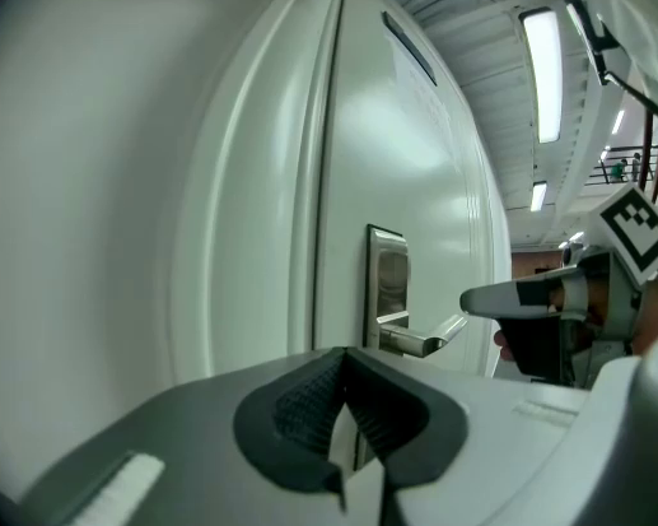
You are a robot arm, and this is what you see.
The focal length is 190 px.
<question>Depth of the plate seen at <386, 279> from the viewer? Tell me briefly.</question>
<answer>20cm.</answer>
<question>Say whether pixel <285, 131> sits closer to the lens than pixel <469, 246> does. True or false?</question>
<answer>true</answer>
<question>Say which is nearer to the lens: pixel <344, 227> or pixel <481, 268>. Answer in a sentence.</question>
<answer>It's pixel <344, 227>.</answer>
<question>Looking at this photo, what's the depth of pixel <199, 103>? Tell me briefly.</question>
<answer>9cm, roughly.</answer>
